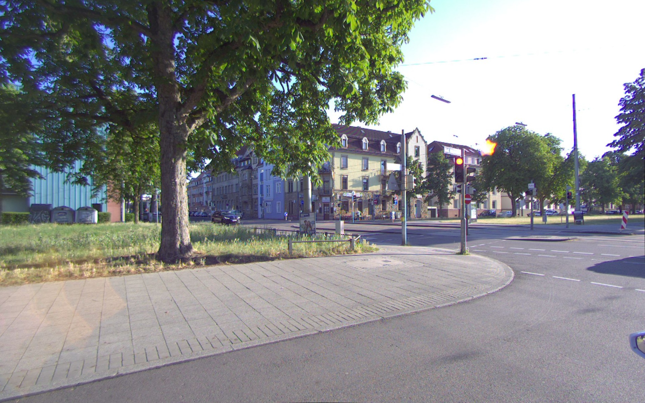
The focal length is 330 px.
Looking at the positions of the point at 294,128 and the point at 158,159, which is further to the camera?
the point at 294,128

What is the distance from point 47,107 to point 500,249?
1619cm

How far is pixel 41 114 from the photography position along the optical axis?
30.3 ft

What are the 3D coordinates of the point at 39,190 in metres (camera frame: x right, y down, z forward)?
(-31.38, -1.40, 36.39)

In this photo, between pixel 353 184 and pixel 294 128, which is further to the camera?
pixel 353 184

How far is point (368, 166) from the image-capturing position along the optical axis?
59893 mm

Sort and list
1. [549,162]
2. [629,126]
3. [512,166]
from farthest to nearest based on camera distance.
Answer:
1. [512,166]
2. [549,162]
3. [629,126]

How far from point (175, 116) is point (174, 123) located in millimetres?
151

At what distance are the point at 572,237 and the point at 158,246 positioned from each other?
16342mm

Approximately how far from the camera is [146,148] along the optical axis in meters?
12.3

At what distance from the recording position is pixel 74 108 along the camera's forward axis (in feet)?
37.1

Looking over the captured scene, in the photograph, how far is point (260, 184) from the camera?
75.0m

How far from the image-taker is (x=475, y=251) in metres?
11.6

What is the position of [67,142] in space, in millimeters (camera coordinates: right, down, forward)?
(-8387, -1924, 10770)

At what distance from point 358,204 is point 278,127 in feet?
159

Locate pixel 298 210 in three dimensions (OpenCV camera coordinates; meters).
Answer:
(-1.10, 0.27, 13.92)

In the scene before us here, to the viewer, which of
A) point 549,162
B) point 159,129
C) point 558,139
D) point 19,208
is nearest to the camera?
point 159,129

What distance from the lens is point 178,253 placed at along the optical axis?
25.1 feet

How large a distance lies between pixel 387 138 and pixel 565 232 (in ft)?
164

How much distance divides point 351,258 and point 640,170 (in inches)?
1301

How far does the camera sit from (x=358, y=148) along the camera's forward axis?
58531 millimetres

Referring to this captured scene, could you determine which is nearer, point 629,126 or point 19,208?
point 629,126

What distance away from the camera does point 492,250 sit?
1171cm
